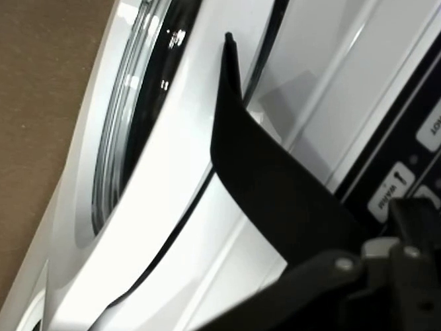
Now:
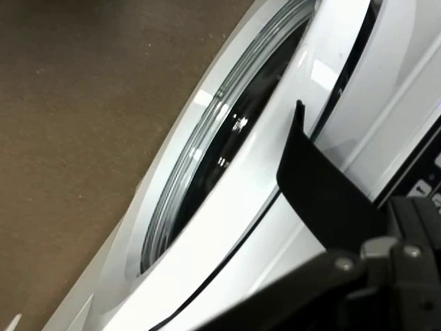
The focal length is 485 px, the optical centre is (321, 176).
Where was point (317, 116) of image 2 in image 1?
[256, 48]
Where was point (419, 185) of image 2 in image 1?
[397, 170]
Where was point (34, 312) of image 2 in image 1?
[8, 249]
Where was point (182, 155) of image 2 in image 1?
[117, 83]
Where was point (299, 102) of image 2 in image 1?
[228, 36]
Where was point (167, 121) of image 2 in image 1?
[100, 29]
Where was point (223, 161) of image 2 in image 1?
[166, 87]
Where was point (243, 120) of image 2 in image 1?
[180, 34]
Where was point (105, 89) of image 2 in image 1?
[17, 0]
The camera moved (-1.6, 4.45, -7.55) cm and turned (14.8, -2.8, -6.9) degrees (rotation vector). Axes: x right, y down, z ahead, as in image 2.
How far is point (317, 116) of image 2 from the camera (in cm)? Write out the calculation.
Match in image 1: (256, 48)
Lens distortion: small
Corrected for the turn = (256, 48) rotated by (-14.8, 2.8, 6.9) degrees = (290, 171)
Shift in y = 171 - 116 = 55 px
Pixels from centre = 171 - 176 = -5 px
Depth = (focal length * move down - pixels from centre * move ahead) / shift = (485 * 4.45 - (-5) * (-7.55)) / 55 = (2158.25 - 37.75) / 55 = 2120.5 / 55 = 38.6 cm
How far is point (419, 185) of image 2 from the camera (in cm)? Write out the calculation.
Match in image 1: (397, 170)
Lens distortion: small
Corrected for the turn = (397, 170) rotated by (-14.8, 2.8, 6.9) degrees = (417, 309)
Shift in y = 309 - 185 = 124 px
Pixels from centre = 309 - 176 = 133 px
Depth = (focal length * move down - pixels from centre * move ahead) / shift = (485 * 4.45 - 133 * (-7.55)) / 124 = (2158.25 - (-1004.15)) / 124 = 3162.4 / 124 = 25.5 cm
